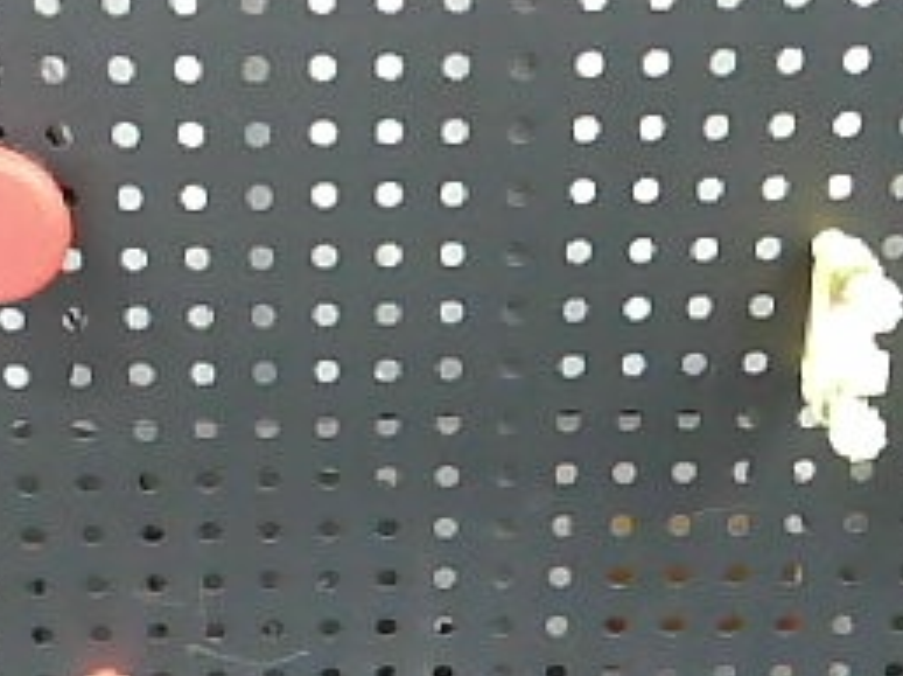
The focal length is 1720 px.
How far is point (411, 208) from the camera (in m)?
0.424
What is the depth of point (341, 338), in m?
0.438
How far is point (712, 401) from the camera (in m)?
0.447
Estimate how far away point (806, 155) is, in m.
0.417
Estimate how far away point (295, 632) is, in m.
0.477
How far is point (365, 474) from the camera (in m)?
0.456
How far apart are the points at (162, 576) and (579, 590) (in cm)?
11.4
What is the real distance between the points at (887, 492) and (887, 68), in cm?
11.4
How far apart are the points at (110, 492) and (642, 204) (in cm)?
15.7
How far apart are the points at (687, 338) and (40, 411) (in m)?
0.167
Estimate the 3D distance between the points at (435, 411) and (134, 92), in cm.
11.2
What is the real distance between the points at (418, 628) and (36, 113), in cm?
17.4
